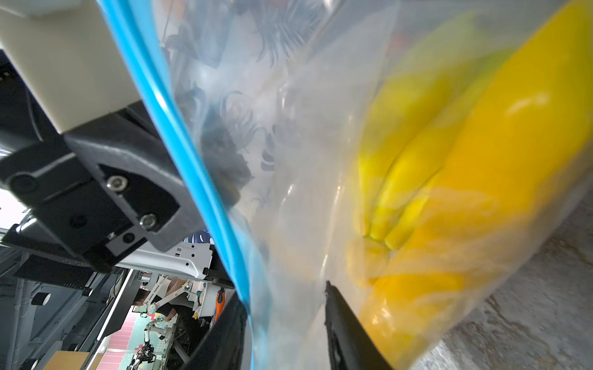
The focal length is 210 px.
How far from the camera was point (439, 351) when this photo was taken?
0.541ft

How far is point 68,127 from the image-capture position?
94 millimetres

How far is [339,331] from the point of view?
71mm

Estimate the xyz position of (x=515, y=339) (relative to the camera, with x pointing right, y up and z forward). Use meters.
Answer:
(0.145, -0.094, 0.132)

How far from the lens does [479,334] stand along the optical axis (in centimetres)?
14.7

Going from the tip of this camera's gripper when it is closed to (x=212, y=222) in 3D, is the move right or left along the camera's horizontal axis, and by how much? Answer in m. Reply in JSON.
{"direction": "left", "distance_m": 0.024}

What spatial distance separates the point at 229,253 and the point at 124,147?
0.06 metres

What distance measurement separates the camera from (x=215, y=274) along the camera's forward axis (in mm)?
436

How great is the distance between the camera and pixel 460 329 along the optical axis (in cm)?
15.7

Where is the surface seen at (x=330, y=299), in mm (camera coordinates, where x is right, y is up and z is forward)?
(18, -45, 84)

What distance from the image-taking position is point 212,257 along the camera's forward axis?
0.45m

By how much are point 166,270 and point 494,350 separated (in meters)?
0.48

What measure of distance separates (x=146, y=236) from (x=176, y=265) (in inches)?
14.69

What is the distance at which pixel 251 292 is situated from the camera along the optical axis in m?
0.07

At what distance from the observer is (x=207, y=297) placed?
86.3 centimetres

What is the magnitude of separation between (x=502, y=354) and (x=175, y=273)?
47.5 centimetres

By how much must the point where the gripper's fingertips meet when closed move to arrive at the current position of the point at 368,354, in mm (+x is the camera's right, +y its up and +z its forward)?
(22, 5, -37)

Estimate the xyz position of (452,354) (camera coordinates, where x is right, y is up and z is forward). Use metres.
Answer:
(0.126, -0.123, 0.158)

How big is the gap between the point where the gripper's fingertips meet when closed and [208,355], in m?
0.04

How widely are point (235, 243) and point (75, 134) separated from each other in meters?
0.09

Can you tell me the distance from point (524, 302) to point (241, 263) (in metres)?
0.19
